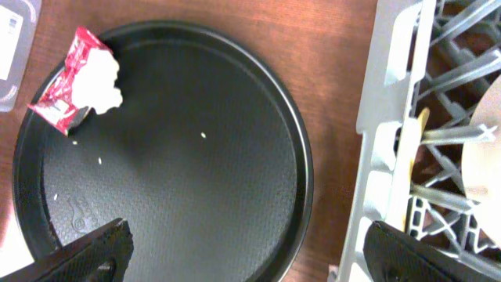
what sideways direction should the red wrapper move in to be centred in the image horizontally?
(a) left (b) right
b
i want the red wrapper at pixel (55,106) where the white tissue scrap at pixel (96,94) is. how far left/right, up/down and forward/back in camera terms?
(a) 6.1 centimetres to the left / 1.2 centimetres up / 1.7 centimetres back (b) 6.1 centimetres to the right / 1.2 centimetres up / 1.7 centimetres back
b
